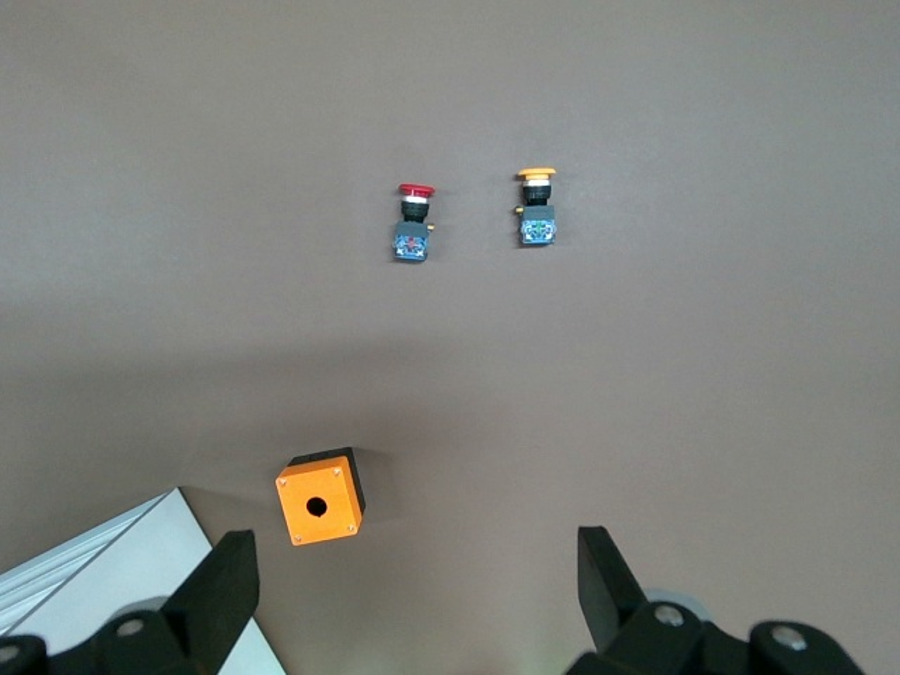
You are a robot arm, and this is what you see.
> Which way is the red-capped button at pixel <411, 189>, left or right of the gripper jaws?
Left
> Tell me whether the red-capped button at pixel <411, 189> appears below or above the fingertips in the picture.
Above
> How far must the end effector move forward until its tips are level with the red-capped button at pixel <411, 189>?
16.3 inches
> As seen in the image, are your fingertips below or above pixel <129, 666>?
Above
